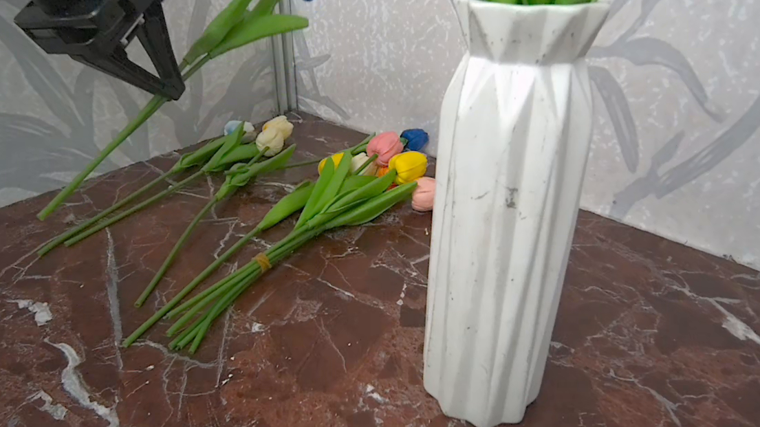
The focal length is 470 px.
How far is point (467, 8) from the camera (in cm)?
21.3
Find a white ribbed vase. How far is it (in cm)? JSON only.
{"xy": [514, 119], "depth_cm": 21.3}
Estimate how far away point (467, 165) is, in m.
0.233
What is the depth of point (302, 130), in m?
0.742
